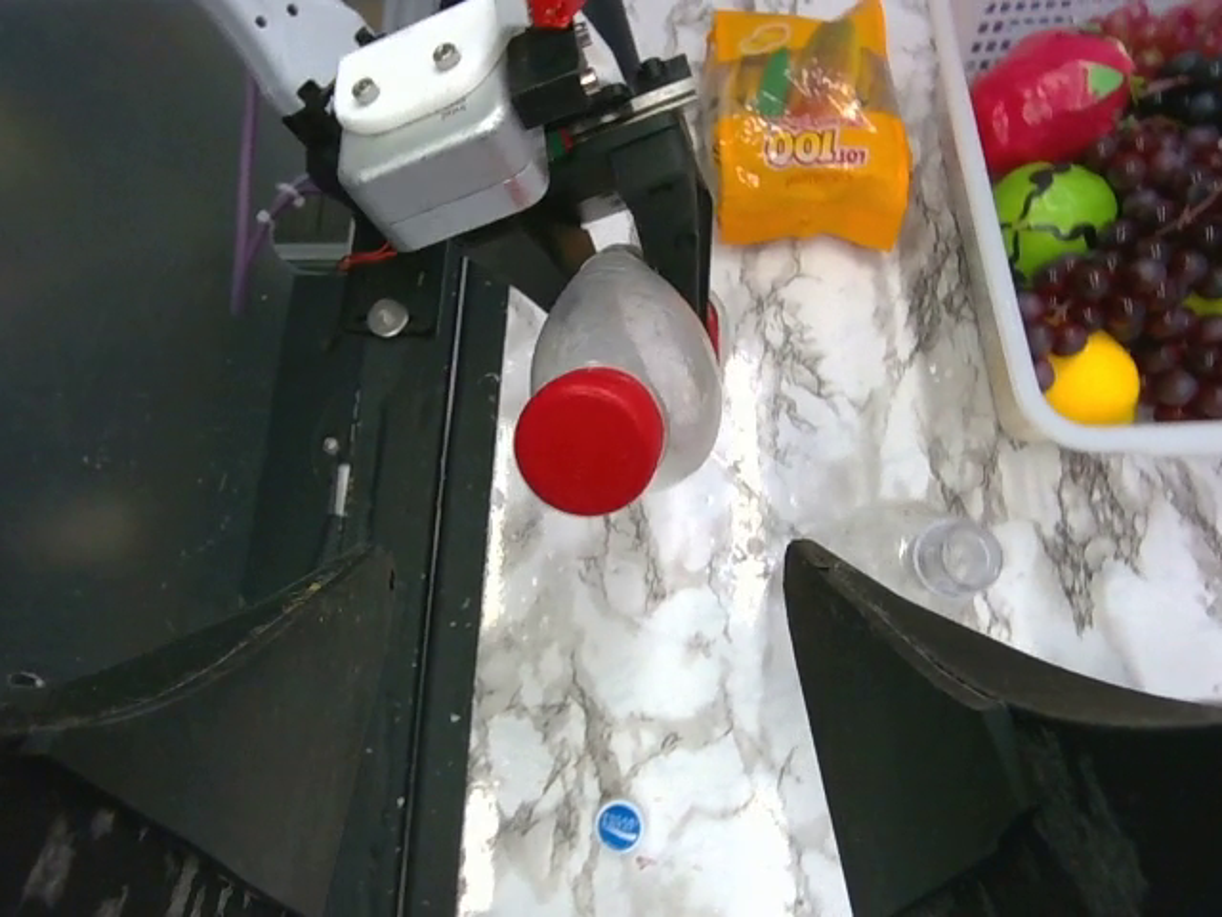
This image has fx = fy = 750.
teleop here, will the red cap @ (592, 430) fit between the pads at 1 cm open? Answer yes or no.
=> No
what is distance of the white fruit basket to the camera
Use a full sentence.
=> The picture puts the white fruit basket at a depth of 52.4 cm.
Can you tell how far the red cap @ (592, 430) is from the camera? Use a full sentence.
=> The depth at the red cap @ (592, 430) is 15.3 cm.
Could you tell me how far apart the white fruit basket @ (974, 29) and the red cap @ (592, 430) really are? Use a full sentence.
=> Measured point to point, the white fruit basket @ (974, 29) and the red cap @ (592, 430) are 54.2 cm apart.
